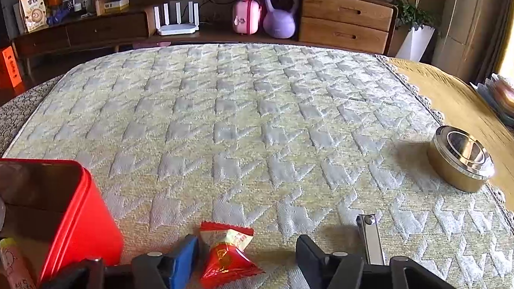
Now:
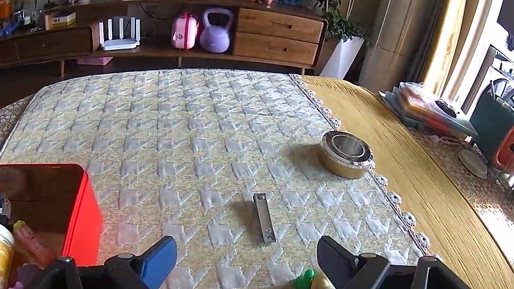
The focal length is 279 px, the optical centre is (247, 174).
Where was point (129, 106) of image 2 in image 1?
[178, 83]
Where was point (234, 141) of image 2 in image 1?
[322, 132]
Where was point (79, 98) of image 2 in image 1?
[116, 75]
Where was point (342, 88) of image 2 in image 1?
[435, 75]
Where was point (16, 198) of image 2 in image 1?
[15, 201]
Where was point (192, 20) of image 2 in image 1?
[254, 4]
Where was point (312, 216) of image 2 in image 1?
[433, 249]
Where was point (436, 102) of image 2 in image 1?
out of view
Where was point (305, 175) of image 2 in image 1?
[418, 186]
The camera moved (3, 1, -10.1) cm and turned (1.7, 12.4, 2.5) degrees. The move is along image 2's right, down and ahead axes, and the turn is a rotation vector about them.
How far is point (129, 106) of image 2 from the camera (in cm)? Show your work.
Same point in image 1: (178, 83)
Lens distortion: too large to triangulate
Estimated depth ≈ 39.2 cm
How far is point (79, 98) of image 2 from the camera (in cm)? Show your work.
Same point in image 1: (116, 75)
Lens distortion: too large to triangulate
Estimated depth ≈ 37.7 cm
